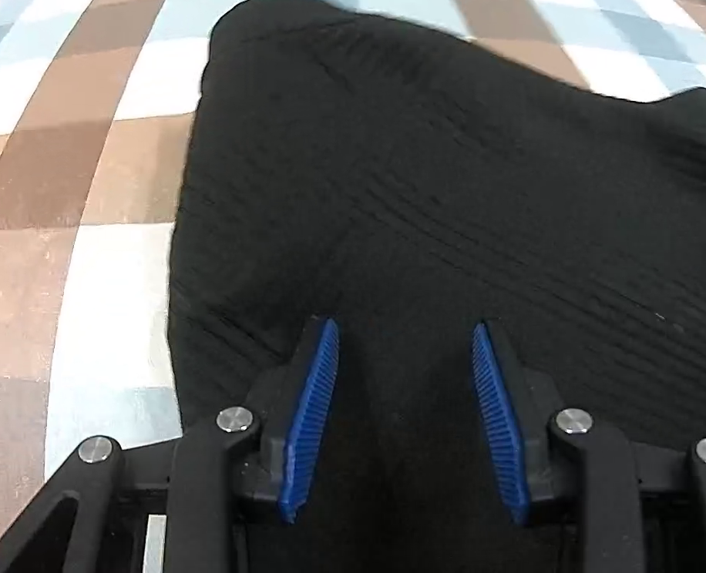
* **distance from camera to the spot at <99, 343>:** 177 mm
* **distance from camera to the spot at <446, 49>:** 208 mm
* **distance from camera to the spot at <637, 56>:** 285 mm
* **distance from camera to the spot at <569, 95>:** 215 mm
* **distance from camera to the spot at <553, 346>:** 160 mm
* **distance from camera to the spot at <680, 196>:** 194 mm
